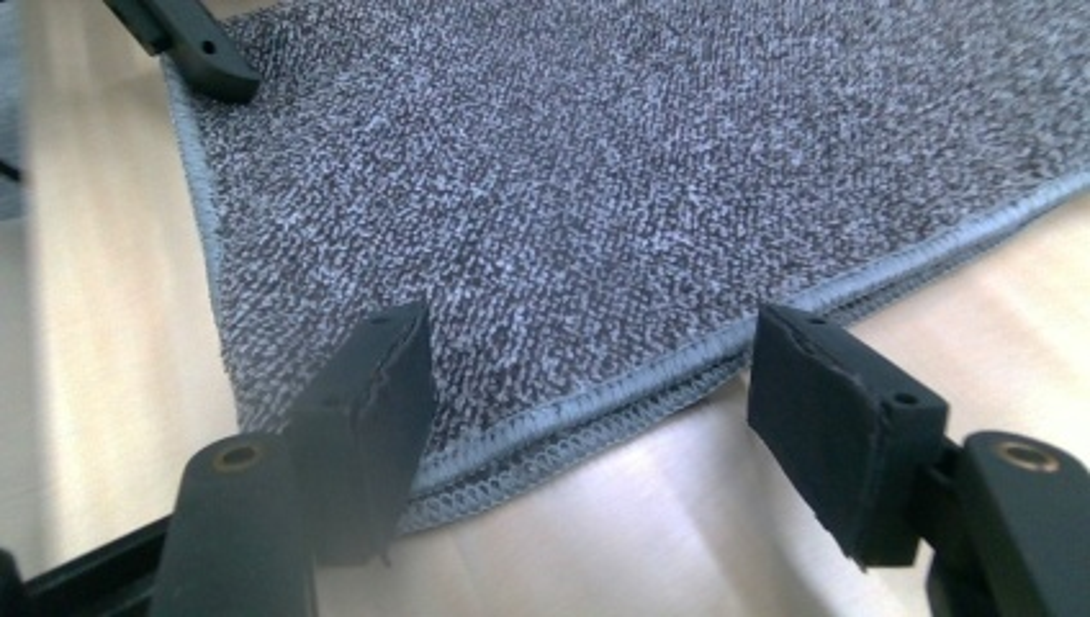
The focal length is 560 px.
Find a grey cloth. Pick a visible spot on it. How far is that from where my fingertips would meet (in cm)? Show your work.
Where the fingertips would meet: at (588, 340), depth ≈ 11.2 cm
Grey cloth: at (592, 173), depth ≈ 12.5 cm
Forward = object depth − fingertip depth = 12.5 − 11.2 = 1.3 cm
Right of the fingertips ≈ 0.2 cm
Down from the fingertips ≈ -3.6 cm
Total distance = √(forward² + right² + down²) = √(1.3² + 0.2² + (-3.6)²) = 3.8 cm
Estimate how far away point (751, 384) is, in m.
0.09
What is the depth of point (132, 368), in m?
0.12
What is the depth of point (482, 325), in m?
0.10
